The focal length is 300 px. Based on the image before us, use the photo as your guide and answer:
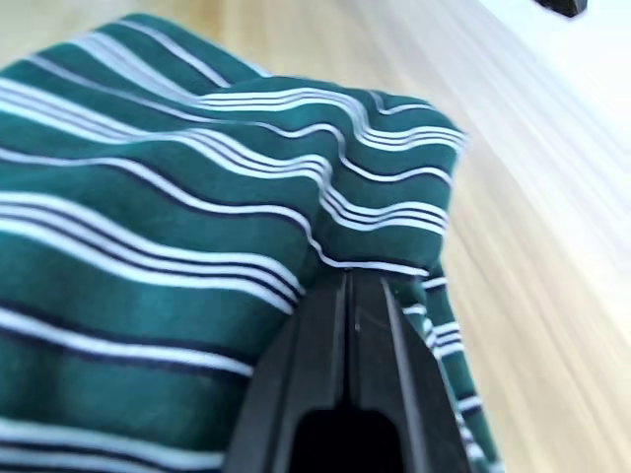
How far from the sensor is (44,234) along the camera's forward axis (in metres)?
0.068

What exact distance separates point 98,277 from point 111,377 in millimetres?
24

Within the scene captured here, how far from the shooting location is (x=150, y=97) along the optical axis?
0.115 metres

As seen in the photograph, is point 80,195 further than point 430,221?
No

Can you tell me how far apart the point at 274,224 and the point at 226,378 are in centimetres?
4.3

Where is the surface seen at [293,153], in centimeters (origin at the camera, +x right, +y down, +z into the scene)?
(-1.0, -3.5, 10.6)

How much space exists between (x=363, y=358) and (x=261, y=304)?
0.031 meters

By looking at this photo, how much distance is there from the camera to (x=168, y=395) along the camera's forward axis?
0.066 m

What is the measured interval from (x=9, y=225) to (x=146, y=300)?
34mm

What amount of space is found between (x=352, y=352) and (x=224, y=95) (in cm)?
11.8

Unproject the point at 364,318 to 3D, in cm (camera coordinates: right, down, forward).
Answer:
(1.0, 1.5, 6.8)

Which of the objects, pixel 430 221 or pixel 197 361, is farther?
pixel 430 221

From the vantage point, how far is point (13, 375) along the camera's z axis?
5.8 cm

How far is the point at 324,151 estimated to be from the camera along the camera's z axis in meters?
0.114

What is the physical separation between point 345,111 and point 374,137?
0.055 ft

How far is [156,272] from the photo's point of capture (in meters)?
0.076

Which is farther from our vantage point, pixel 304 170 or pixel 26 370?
pixel 304 170

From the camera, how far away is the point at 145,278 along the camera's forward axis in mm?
75

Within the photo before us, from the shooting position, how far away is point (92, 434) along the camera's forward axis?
61 millimetres

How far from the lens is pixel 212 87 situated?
0.131 m

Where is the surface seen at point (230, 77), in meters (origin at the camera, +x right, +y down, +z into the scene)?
(-0.042, -0.080, 0.136)
